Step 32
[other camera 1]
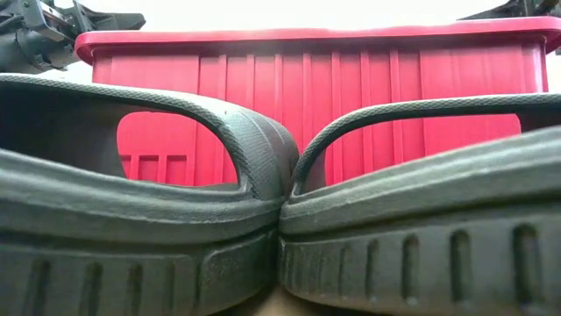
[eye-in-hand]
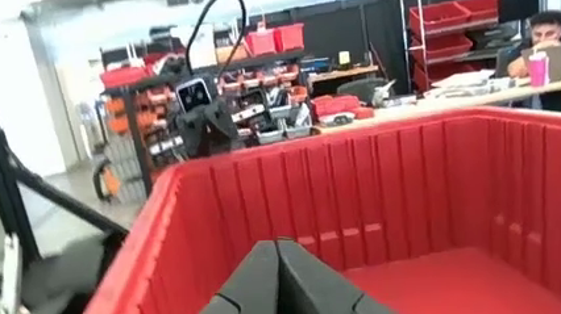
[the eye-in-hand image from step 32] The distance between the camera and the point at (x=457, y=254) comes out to 0.584 m.
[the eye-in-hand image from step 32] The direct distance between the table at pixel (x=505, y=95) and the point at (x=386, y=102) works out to 0.634 m.
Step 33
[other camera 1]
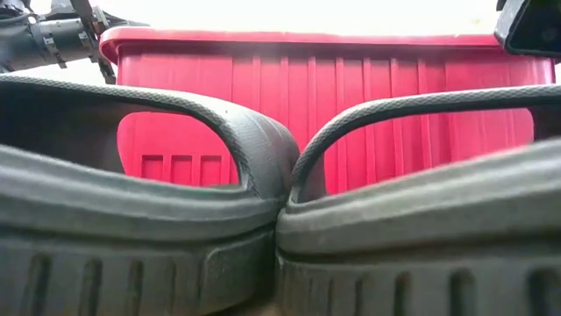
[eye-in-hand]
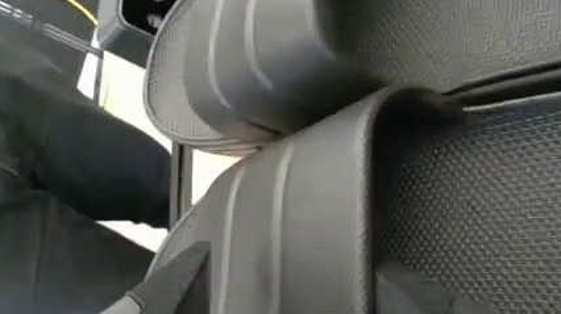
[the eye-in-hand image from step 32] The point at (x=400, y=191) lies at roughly 0.575 m from the camera.
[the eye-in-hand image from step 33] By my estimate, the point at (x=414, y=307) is 0.070 m from the camera.
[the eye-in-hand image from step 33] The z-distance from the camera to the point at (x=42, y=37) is 1.941 m.
